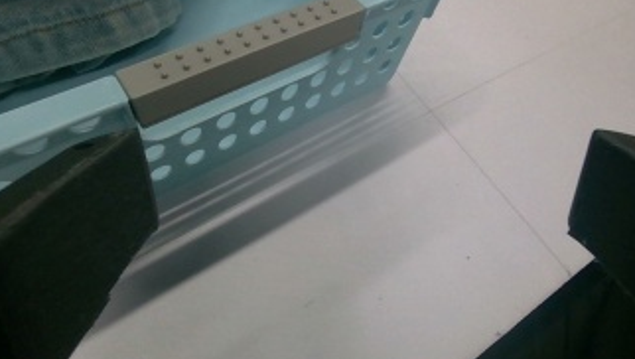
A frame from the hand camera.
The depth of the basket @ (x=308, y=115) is 20.6 cm.
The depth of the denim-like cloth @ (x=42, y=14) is 17.5 cm.
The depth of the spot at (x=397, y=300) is 17.9 cm.
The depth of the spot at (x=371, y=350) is 16.8 cm.
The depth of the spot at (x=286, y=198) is 19.5 cm.
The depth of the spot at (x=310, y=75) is 17.4 cm.
